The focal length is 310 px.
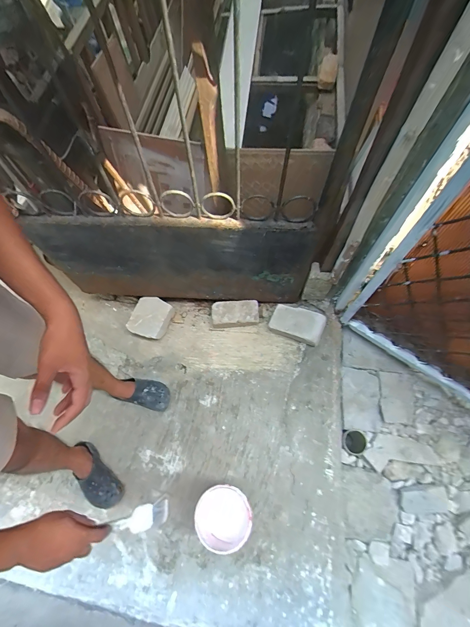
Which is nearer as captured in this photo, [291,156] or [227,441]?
[291,156]

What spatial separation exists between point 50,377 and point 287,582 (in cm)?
96.1

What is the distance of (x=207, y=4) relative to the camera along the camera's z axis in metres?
0.545

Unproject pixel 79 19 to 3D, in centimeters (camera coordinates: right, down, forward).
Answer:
(-59.0, -111.6, 116.7)

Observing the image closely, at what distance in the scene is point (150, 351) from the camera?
1.295 meters

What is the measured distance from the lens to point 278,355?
1.229m

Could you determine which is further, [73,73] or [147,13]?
[147,13]

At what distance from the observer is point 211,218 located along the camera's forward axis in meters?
0.876

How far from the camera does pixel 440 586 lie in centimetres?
95.3

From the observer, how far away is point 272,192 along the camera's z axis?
3.020 feet

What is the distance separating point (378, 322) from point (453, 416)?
18.91 inches

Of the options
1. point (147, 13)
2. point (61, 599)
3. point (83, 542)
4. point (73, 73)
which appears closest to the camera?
point (83, 542)

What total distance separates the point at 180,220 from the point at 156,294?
446 mm

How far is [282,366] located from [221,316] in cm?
31.0

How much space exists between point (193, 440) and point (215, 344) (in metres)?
0.372

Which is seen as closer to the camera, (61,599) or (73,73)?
(73,73)

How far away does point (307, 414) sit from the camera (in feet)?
3.630

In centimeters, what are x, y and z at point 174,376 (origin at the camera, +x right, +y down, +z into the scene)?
(-24.6, 25.6, 124.4)

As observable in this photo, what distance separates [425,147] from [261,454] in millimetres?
994

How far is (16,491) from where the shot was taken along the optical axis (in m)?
1.097

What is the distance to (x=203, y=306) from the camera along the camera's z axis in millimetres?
1339

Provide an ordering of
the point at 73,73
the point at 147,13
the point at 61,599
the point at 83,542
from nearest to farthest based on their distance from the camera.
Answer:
the point at 83,542 < the point at 73,73 < the point at 61,599 < the point at 147,13

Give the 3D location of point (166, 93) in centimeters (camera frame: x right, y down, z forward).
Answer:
(-25.3, -81.4, 113.9)
